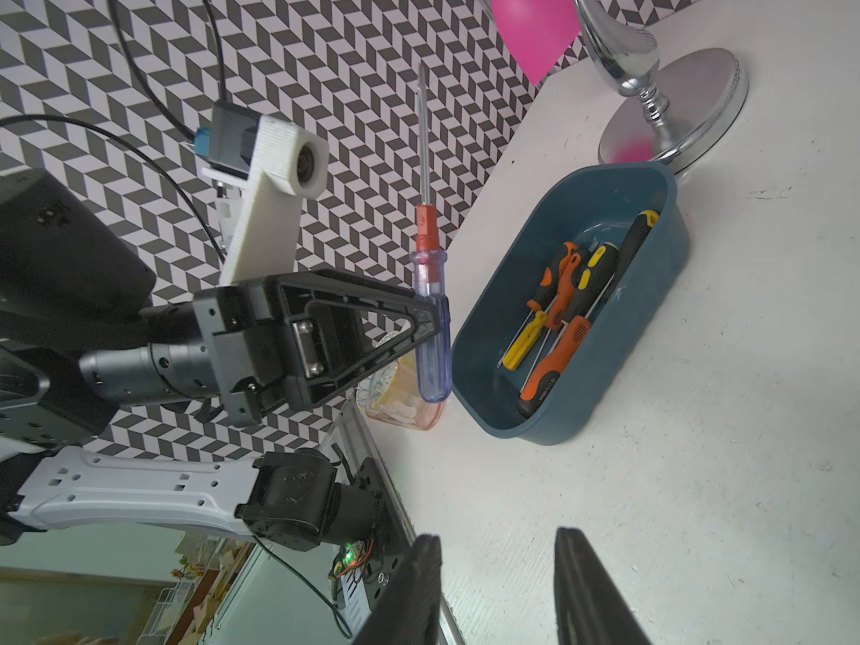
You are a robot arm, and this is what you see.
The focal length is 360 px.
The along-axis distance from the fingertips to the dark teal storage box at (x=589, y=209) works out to 12.8 in.
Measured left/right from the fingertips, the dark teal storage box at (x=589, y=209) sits 4.4 in right.
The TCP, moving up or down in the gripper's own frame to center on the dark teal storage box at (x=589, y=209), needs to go 1.3 in up.
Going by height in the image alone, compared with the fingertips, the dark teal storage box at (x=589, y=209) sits higher.
